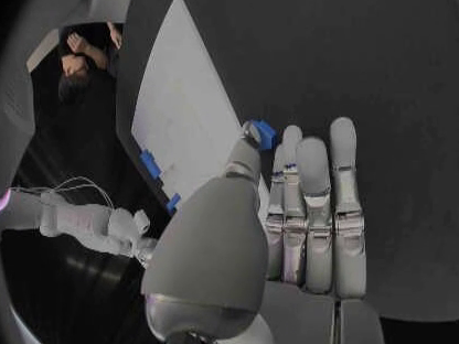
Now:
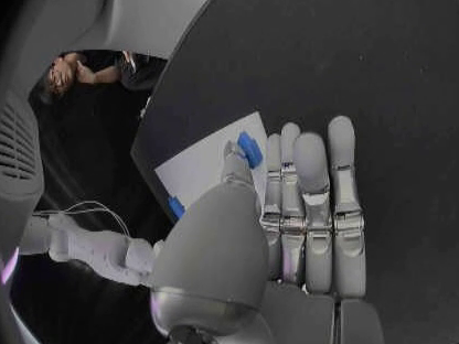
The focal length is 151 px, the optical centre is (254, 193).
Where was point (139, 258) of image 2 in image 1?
[121, 227]
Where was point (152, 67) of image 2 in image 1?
hidden
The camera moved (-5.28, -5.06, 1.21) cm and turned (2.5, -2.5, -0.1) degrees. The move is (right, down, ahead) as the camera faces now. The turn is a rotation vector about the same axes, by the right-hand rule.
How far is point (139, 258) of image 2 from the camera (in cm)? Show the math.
In image 1: (121, 227)
Lens distortion: too large to triangulate
Estimated depth ~ 31.1 cm
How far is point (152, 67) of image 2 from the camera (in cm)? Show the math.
In image 1: hidden, so can't triangulate
Estimated depth ~ 77.7 cm
